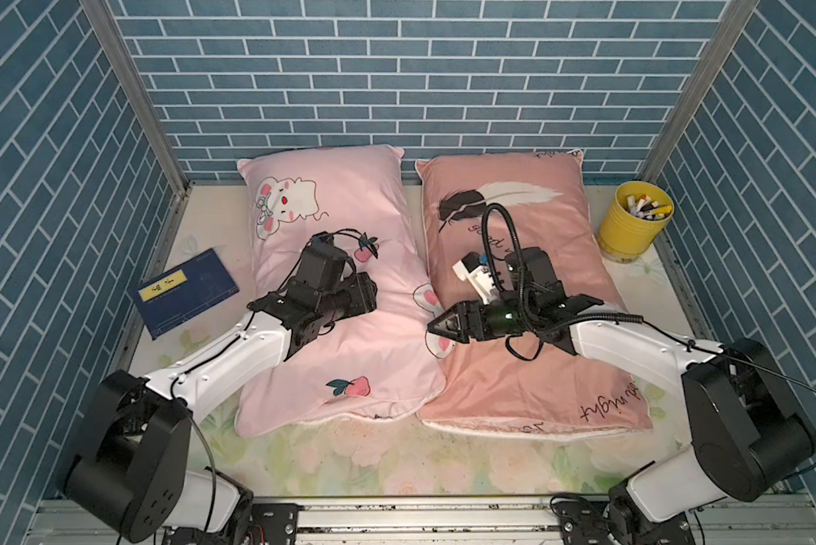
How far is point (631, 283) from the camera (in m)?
1.067
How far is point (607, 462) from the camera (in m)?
0.824
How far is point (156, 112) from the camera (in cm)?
109.9
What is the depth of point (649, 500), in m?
0.625
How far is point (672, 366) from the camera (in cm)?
50.6
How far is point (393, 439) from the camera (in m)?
0.841
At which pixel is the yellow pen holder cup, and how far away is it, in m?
(635, 215), 0.994 m
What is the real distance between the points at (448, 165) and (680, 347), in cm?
74.2
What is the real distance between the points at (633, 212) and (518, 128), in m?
0.320
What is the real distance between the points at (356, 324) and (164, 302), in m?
0.443
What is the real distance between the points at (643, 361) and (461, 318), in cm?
27.7
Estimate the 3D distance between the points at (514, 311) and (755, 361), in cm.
32.8
